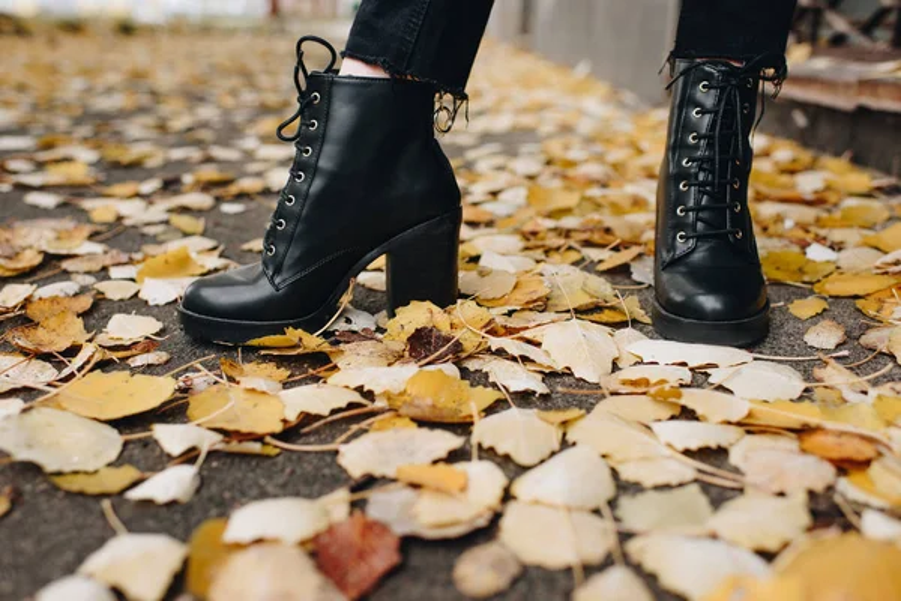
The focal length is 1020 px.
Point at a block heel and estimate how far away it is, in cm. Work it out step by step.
Location: (424, 263)
Edges: (392, 314), (455, 211)
Size in the image = √((455 - 392)² + (314 - 211)²) = 121 px
True size ≈ 10.3 cm
Depth = focal length × true size / size in the image = 1020 × 10.3 / 121 = 86.8 cm
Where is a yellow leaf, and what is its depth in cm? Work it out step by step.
Location: (442, 398)
Edges: (388, 397), (502, 397)
Size in the image = 502 - 388 = 114 px
True size ≈ 8.3 cm
Depth = focal length × true size / size in the image = 1020 × 8.3 / 114 = 74.3 cm
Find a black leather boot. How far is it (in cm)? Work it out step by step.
Location: (343, 211)
Edges: (247, 340), (433, 87)
Size in the image = √((433 - 247)² + (340 - 87)²) = 314 px
True size ≈ 25.8 cm
Depth = focal length × true size / size in the image = 1020 × 25.8 / 314 = 83.8 cm
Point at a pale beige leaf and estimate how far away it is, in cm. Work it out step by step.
Location: (395, 449)
Edges: (338, 460), (464, 439)
Size in the image = √((464 - 338)² + (460 - 439)²) = 128 px
True size ≈ 8.6 cm
Depth = focal length × true size / size in the image = 1020 × 8.6 / 128 = 68.5 cm
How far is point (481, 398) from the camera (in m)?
0.743
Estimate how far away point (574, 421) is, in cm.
72.5
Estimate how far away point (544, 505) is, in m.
0.636
